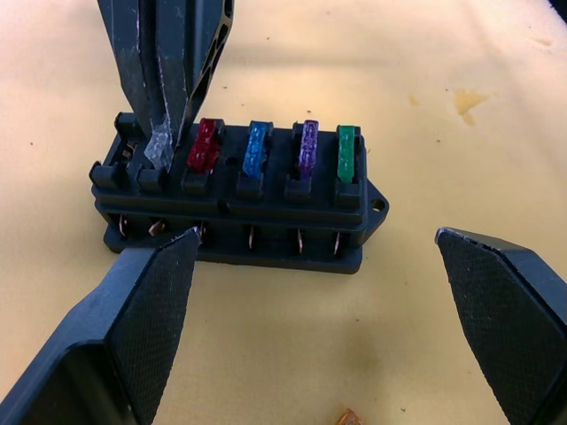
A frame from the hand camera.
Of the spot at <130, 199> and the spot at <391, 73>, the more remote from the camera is the spot at <391, 73>.
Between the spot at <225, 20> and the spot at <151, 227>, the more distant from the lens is the spot at <151, 227>.
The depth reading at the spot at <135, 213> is 12.1 centimetres.
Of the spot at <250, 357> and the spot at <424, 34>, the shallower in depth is the spot at <250, 357>.
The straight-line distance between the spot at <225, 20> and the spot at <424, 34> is 16.9 centimetres.
